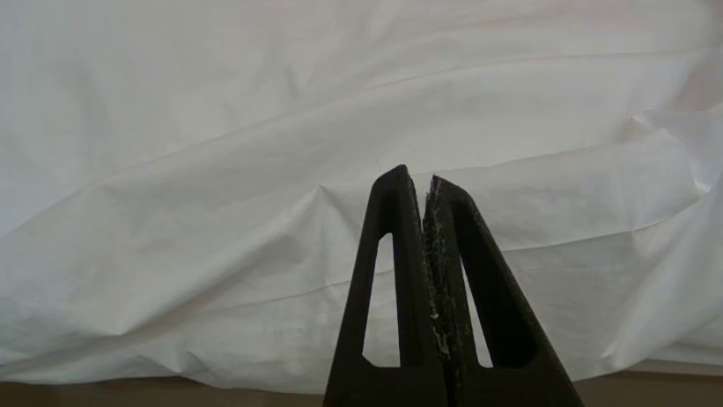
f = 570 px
the point at <395, 117> depth (from camera): 30cm
the point at <377, 85> depth estimate: 30cm
viewer distance to the point at <294, 126>: 29cm
